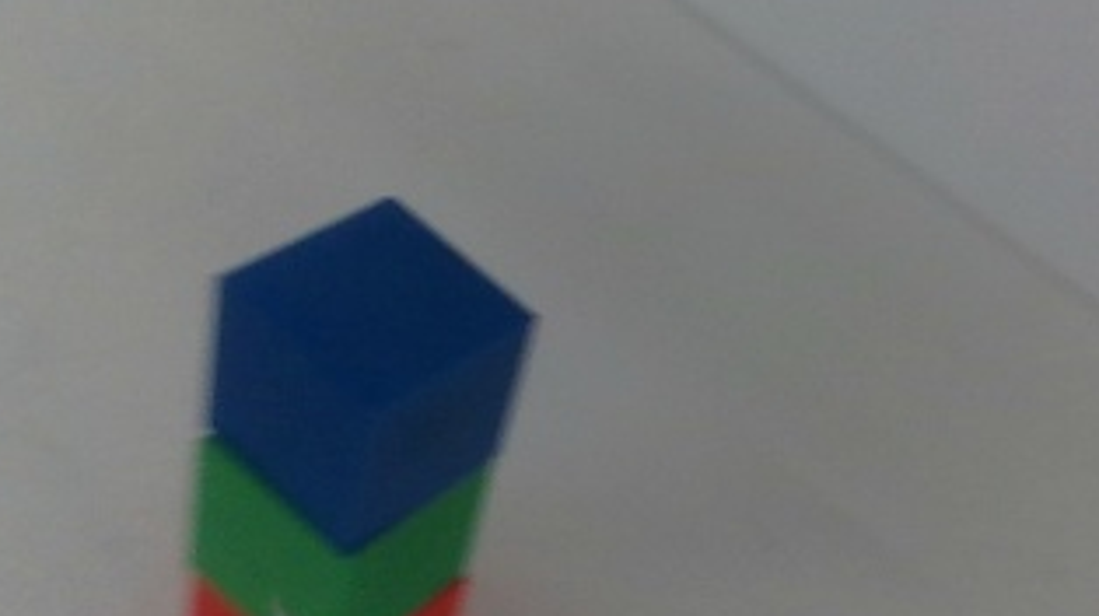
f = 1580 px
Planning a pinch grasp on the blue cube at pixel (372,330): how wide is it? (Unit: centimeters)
7.3 centimeters
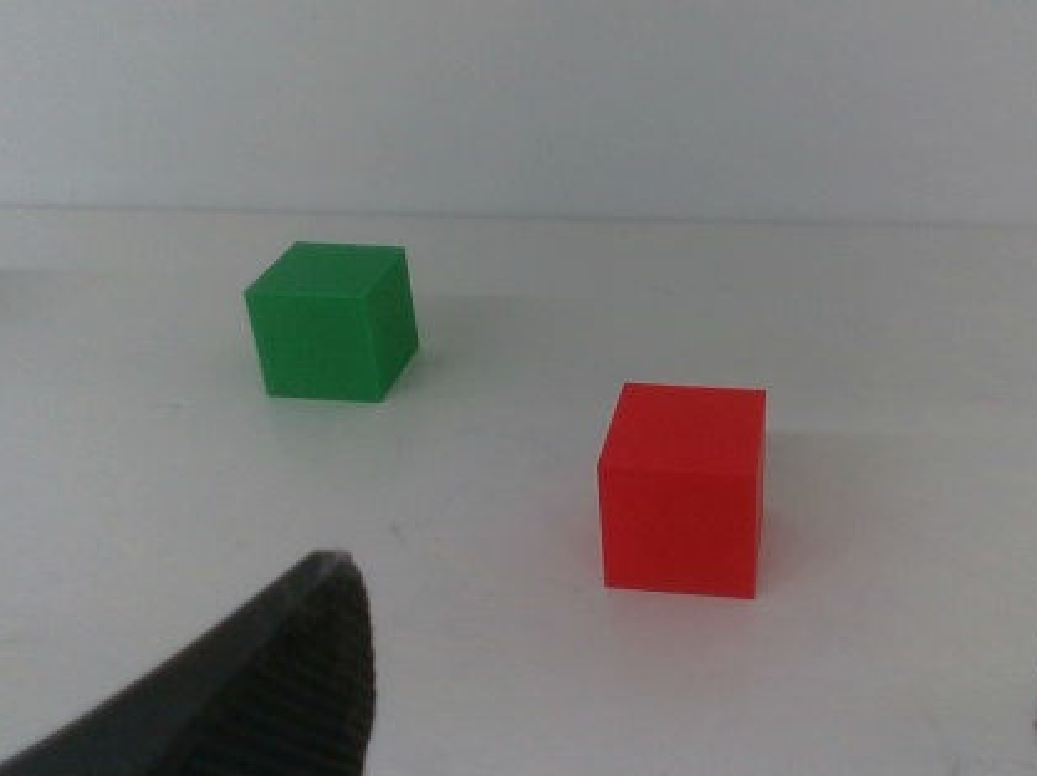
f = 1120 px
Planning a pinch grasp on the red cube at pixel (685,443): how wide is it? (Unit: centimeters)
5.2 centimeters
